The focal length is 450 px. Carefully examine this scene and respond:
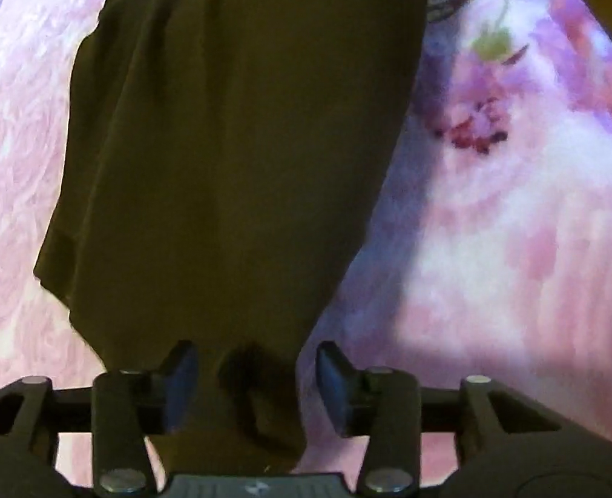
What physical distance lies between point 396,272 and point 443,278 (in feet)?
0.08

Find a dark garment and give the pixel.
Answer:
(241, 96)

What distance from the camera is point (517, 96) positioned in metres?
0.20

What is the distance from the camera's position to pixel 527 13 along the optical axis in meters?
0.20

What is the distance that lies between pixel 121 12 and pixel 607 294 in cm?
35.2

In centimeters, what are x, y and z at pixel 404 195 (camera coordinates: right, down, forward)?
(4.9, -2.7, 22.3)

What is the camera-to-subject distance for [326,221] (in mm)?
189

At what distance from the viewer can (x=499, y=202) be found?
7.73 inches

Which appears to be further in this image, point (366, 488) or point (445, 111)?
point (445, 111)

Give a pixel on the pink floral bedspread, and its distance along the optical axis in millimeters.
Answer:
(537,248), 183 millimeters

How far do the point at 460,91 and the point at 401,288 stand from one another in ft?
0.35

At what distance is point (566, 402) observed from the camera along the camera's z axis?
161 millimetres

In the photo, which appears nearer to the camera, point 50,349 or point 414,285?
point 414,285

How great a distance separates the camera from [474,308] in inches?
7.62

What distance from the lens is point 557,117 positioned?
0.19 metres

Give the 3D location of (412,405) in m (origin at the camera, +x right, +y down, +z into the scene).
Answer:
(0.023, 0.032, 0.089)

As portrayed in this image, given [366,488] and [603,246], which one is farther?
[603,246]

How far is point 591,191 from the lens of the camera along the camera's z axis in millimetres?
173
